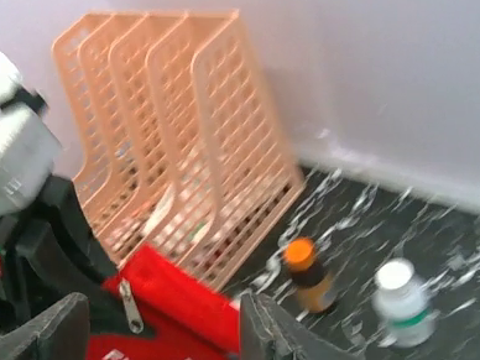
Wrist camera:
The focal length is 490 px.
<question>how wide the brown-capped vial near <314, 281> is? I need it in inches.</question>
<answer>about 1.6 in</answer>
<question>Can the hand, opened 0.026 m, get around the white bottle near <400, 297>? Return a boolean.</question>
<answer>false</answer>
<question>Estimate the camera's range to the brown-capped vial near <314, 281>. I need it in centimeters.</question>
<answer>about 51.7 cm</answer>
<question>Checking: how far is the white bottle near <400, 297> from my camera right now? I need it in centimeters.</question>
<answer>about 44.6 cm</answer>
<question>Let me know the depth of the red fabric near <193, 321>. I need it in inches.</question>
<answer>about 11.6 in</answer>
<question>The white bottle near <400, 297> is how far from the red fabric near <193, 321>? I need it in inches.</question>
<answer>about 9.6 in</answer>
